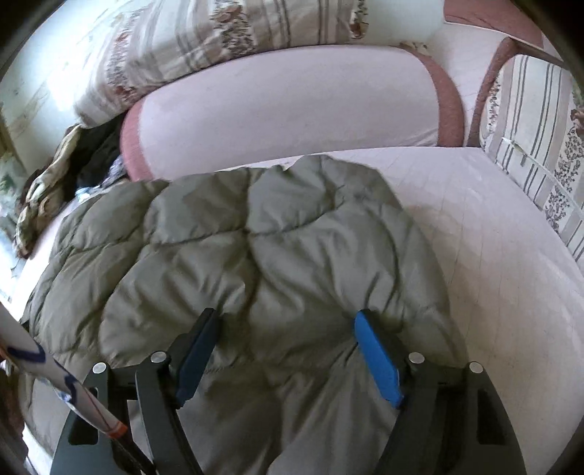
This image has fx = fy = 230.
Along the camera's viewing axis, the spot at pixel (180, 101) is 14 in out.
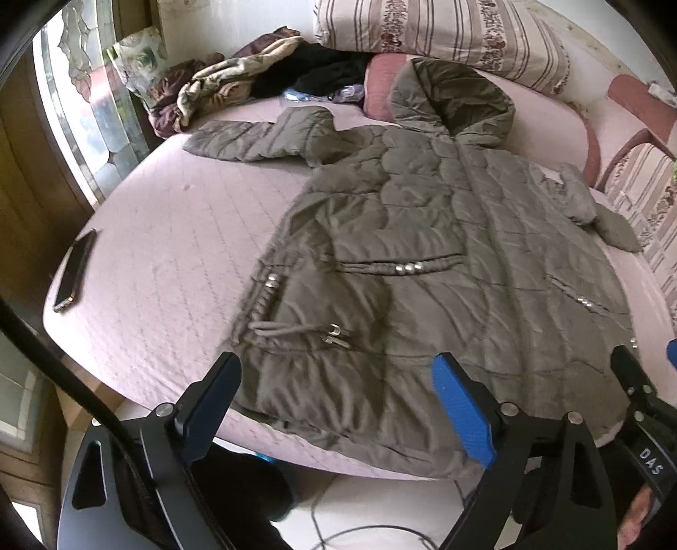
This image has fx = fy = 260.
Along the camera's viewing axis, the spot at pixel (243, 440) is 8 in out.
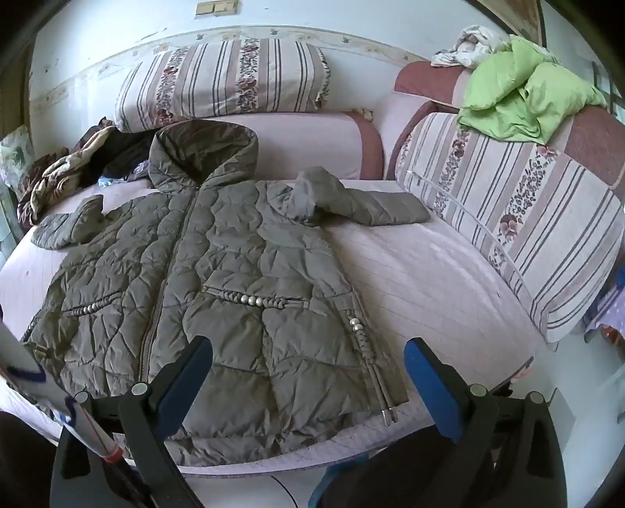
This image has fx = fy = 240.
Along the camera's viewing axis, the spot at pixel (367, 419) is 9 in out.
